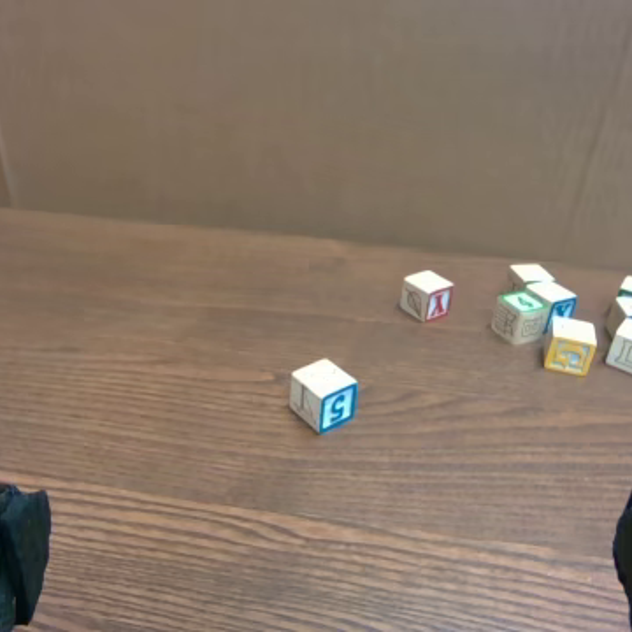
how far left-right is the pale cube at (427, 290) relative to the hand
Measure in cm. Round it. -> 9 right
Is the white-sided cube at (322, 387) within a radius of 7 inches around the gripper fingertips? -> no
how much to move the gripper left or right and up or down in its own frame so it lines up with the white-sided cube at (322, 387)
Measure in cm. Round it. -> 1 right, 12 down
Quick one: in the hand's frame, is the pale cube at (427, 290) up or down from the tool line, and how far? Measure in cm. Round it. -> 11 down
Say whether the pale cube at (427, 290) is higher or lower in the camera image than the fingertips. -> higher
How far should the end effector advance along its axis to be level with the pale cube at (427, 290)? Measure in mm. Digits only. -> 358
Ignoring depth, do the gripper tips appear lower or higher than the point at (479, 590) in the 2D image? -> higher
